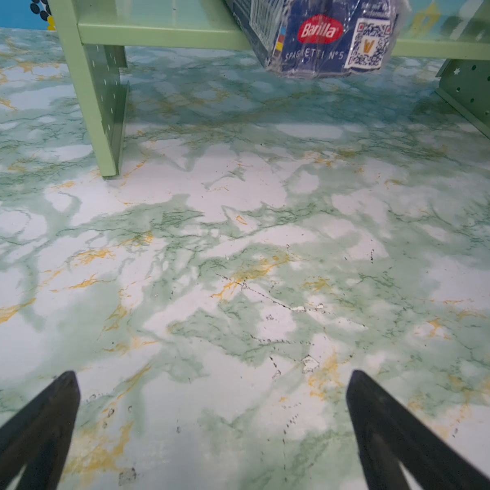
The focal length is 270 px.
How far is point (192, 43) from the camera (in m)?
0.179
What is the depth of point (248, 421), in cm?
16.2
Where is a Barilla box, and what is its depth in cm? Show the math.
Position in the image: (310, 38)
Edges: (248, 38), (395, 38)
Apparent size = 395 - 248 = 147 px
Actual size ≈ 7.1 cm
Depth = focal length × actual size / apparent size = 270 × 7.1 / 147 = 13.0 cm
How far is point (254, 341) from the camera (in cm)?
18.9
